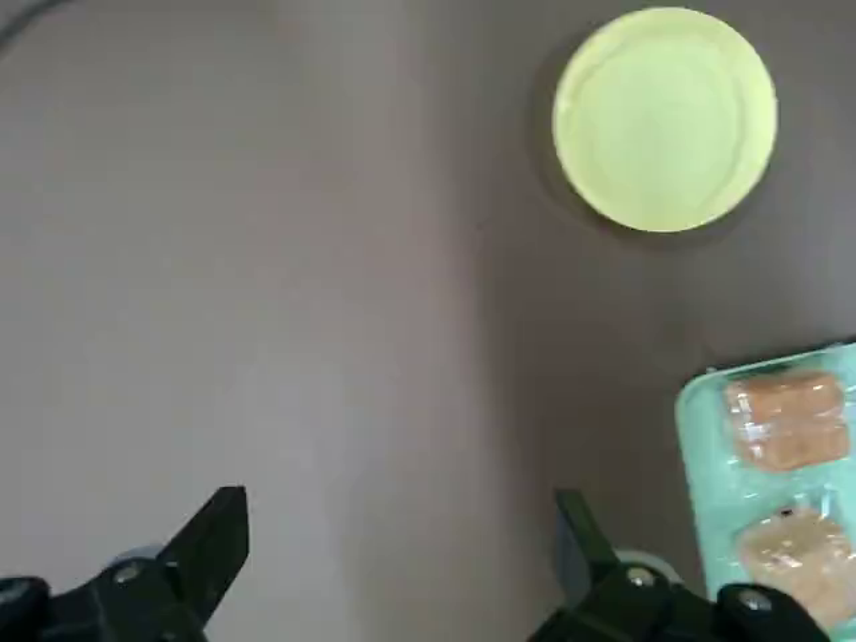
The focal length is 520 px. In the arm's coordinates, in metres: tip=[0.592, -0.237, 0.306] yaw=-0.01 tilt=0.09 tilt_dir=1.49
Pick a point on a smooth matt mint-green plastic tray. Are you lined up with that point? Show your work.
Smooth matt mint-green plastic tray: pixel (732, 494)
Spot straight below the gripper: (425, 370)
Offset right in the picture: about 0.279 m
Offset up in the picture: about -0.114 m
Picture right, in the arm's axes = (cos(yaw), sin(yaw)) = (cos(-0.01), sin(-0.01)) = (1.000, -0.010)
Picture up, in the arm's axes = (-sin(yaw), cos(yaw)) = (0.010, 1.000)
Move = offset right * picture right + offset up * picture up = 0.279 * (1.000, -0.010) + (-0.114) * (0.010, 1.000) = (0.278, -0.117) m
Target = tip + move = (0.592, -0.237) + (0.278, -0.117) = (0.870, -0.354) m
Length of the move = sqrt(0.278^2 + (-0.117)^2) = 0.302 m
Lined up (within 0.02 m)? 0.302 >= 0.02, so no
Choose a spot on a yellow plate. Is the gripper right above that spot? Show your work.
Yellow plate: pixel (666, 113)
Spot straight below the gripper: (425, 370)
Offset right in the picture: about 0.212 m
Offset up in the picture: about 0.224 m
Picture right, in the arm's axes = (cos(yaw), sin(yaw)) = (cos(-0.01), sin(-0.01)) = (1.000, -0.010)
Picture up, in the arm's axes = (-sin(yaw), cos(yaw)) = (0.010, 1.000)
Move = offset right * picture right + offset up * picture up = 0.212 * (1.000, -0.010) + 0.224 * (0.010, 1.000) = (0.214, 0.222) m
Target = tip + move = (0.592, -0.237) + (0.214, 0.222) = (0.806, -0.015) m
Length of the move = sqrt(0.214^2 + 0.222^2) = 0.308 m
Lined up (within 0.02 m)? 0.308 >= 0.02, so no
